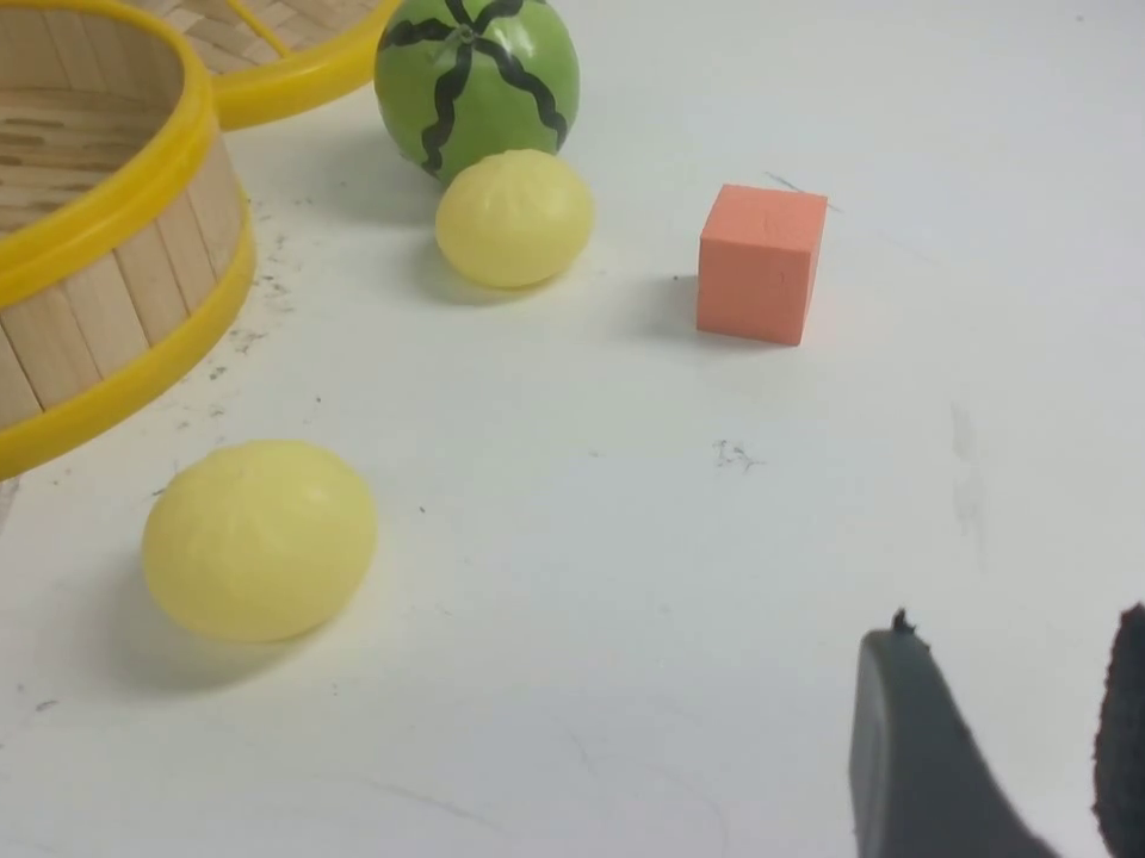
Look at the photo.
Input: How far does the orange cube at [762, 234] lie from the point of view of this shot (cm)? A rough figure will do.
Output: Maybe 32 centimetres.
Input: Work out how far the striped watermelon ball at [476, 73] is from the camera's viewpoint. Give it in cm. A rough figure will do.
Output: I'd say 37 centimetres.
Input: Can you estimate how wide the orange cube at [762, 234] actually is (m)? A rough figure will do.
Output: My estimate is 0.04 metres.
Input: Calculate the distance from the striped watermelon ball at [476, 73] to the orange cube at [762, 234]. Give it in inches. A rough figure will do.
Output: Just about 5 inches.
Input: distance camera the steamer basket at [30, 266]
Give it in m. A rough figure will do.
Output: Around 0.29 metres.
